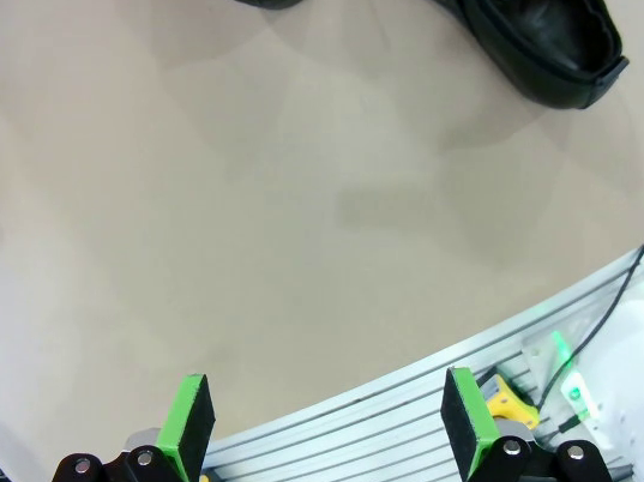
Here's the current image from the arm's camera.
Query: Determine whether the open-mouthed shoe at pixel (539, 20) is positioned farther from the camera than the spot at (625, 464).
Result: No.
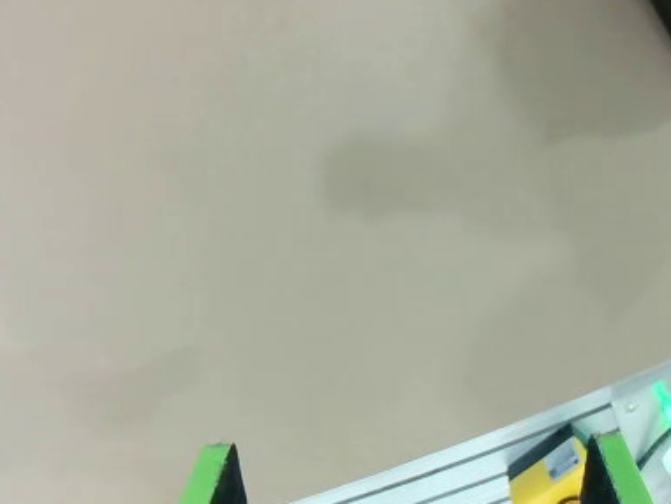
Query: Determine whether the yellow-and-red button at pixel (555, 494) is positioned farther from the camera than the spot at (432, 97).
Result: Yes.
